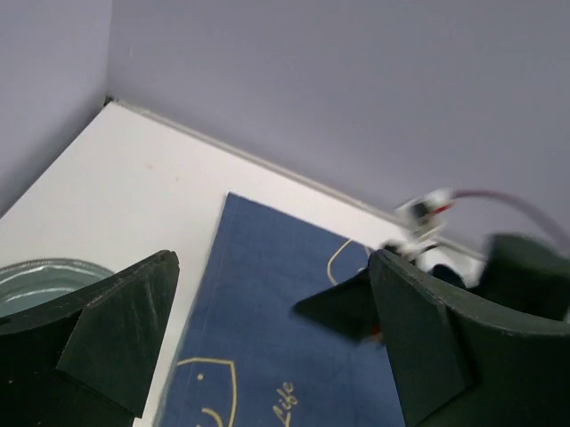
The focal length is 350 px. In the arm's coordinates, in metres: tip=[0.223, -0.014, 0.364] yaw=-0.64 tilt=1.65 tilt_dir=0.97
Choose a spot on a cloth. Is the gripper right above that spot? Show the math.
Cloth: pixel (256, 366)
Where the gripper would land: below the image
Error right in the image ≈ 0.120 m
Error up in the image ≈ 0.094 m
Image right, in the arm's axes = (cos(yaw), sin(yaw)) = (cos(-0.64), sin(-0.64)) = (0.802, -0.597)
Image up, in the arm's axes = (-sin(yaw), cos(yaw)) = (0.597, 0.802)
Move = error right * image right + error up * image up = 0.120 * (0.802, -0.597) + 0.094 * (0.597, 0.802) = (0.152, 0.004) m
Target = tip + move = (0.223, -0.014) + (0.152, 0.004) = (0.375, -0.010) m
Distance to move = sqrt(0.152^2 + 0.004^2) = 0.152 m
Lined up (within 0.02 m)? 0.152 >= 0.02, so no
